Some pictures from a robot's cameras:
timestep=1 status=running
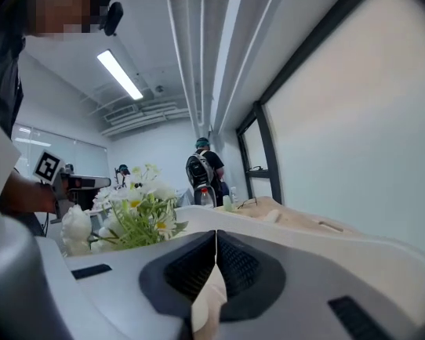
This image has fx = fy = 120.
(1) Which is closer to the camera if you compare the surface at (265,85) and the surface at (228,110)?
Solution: surface at (265,85)
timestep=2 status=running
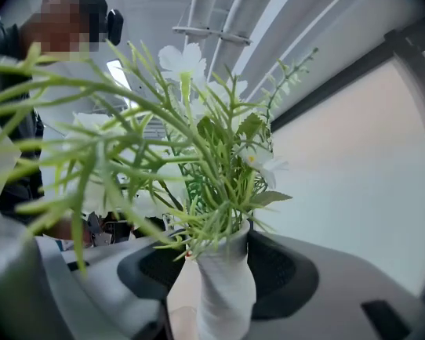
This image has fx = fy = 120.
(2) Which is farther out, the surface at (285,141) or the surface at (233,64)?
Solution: surface at (285,141)
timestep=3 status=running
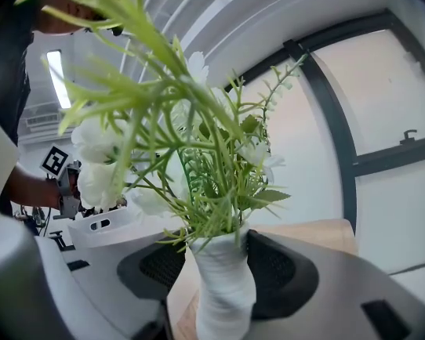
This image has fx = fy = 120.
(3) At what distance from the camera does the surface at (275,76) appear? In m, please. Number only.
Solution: 0.67
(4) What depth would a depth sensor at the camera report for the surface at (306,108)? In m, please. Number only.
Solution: 0.57
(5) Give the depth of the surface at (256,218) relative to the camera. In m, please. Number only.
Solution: 0.90
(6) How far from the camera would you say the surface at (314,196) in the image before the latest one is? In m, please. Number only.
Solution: 0.63
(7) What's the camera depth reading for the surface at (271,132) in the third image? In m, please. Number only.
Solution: 0.76
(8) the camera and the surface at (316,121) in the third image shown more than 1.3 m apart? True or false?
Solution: False.
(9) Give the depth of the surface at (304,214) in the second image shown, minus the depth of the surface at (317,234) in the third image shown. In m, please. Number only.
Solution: 0.40
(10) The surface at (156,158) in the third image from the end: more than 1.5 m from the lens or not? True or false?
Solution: True.
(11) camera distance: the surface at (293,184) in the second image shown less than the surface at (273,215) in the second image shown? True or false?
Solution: True.
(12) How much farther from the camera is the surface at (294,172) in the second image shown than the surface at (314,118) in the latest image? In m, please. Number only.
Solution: 0.27
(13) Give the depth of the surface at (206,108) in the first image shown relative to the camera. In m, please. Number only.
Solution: 1.58
